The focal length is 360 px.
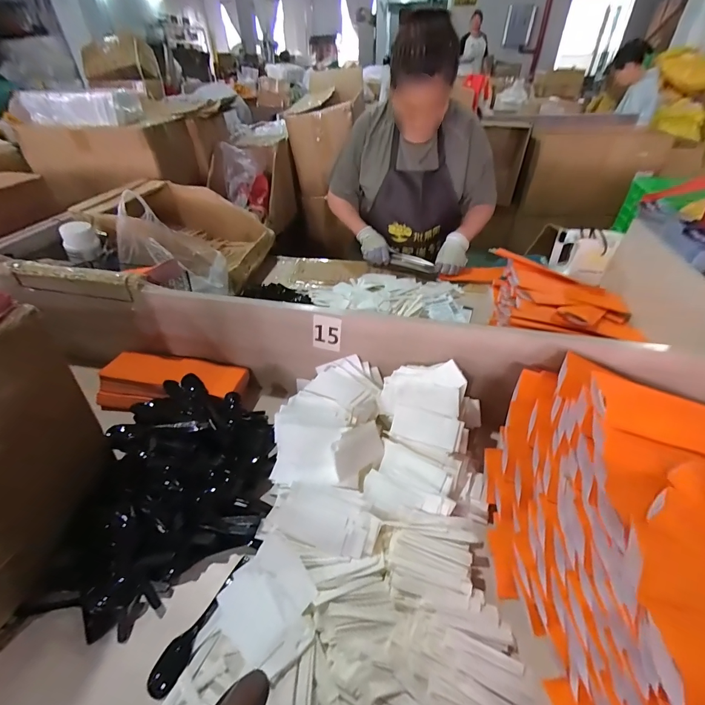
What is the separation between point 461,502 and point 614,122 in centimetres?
228.6

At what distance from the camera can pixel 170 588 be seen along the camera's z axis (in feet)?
1.505

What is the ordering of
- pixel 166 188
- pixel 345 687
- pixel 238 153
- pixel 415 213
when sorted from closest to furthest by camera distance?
pixel 345 687, pixel 415 213, pixel 166 188, pixel 238 153

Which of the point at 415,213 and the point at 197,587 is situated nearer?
the point at 197,587

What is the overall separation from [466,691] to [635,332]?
2.375ft

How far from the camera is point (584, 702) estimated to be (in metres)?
0.355

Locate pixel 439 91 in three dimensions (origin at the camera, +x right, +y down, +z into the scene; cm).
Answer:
(20.9, -62.8, 85.9)

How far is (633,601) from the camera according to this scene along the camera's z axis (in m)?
0.325

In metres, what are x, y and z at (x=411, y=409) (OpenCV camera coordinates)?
(0.090, 0.087, 0.546)

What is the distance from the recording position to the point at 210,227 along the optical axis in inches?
49.39

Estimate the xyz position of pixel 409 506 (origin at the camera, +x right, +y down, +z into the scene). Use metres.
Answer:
(0.078, 0.212, 0.491)

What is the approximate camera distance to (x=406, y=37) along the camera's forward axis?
0.797 metres

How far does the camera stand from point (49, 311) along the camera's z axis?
0.602 metres

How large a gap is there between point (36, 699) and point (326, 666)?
0.322 meters

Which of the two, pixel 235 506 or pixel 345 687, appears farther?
pixel 235 506

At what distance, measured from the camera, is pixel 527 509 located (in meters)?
0.481

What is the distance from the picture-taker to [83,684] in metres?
0.400

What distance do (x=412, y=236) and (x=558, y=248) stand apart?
41.1 cm

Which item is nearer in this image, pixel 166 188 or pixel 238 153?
pixel 166 188

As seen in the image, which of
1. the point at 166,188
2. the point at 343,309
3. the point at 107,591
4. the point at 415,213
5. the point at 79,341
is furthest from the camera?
the point at 166,188

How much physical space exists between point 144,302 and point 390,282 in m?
0.627

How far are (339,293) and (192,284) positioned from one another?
0.365m

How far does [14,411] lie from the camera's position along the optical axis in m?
0.429
